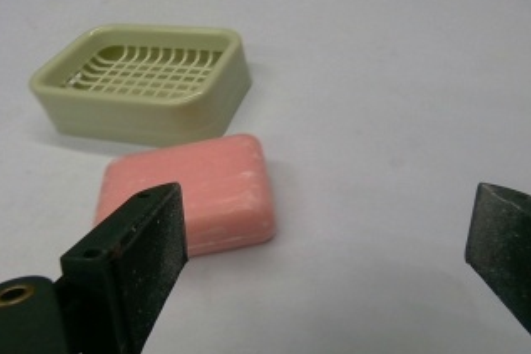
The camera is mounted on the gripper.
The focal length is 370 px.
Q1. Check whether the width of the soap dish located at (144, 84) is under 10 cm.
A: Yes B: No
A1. B

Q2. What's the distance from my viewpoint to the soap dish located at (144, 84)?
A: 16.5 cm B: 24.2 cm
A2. B

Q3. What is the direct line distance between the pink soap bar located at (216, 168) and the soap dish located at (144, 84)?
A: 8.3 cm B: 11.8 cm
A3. B

